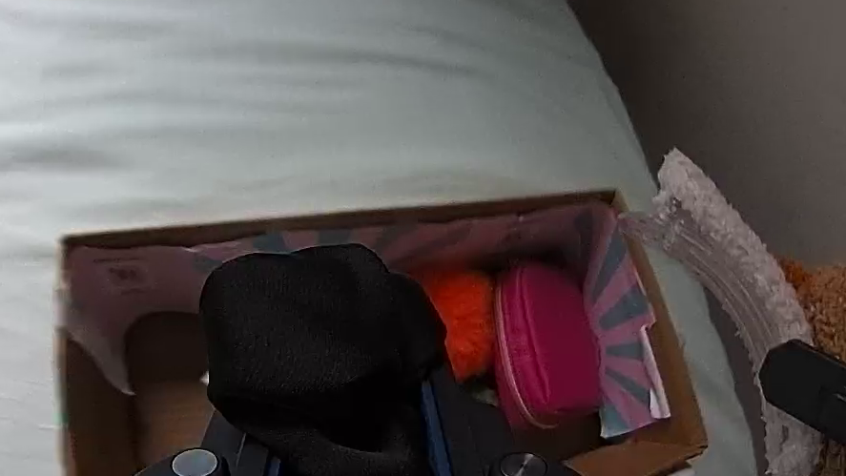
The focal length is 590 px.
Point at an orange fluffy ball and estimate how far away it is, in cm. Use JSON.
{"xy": [470, 325], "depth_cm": 31.7}
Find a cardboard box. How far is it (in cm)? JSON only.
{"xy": [670, 378], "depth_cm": 28.0}
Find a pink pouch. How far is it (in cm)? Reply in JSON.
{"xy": [546, 349], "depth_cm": 31.7}
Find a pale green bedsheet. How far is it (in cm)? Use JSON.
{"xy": [170, 53], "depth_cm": 43.7}
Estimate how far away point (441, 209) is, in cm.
29.9
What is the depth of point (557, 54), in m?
0.515
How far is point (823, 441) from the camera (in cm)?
11.4
